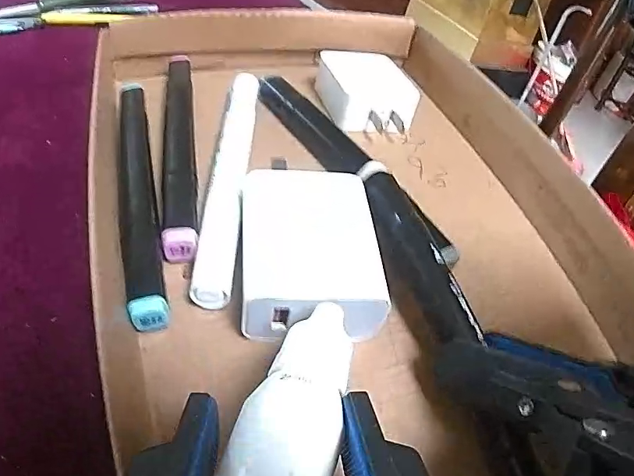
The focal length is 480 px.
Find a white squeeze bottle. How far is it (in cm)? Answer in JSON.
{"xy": [281, 440], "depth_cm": 10.1}
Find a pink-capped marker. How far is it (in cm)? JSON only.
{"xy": [180, 167], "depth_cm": 19.6}
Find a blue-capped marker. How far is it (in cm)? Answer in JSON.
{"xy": [141, 206], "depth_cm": 18.0}
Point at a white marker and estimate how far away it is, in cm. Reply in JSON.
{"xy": [227, 190], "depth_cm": 18.9}
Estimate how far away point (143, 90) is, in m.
0.234
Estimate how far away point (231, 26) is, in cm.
25.7
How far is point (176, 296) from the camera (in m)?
0.171
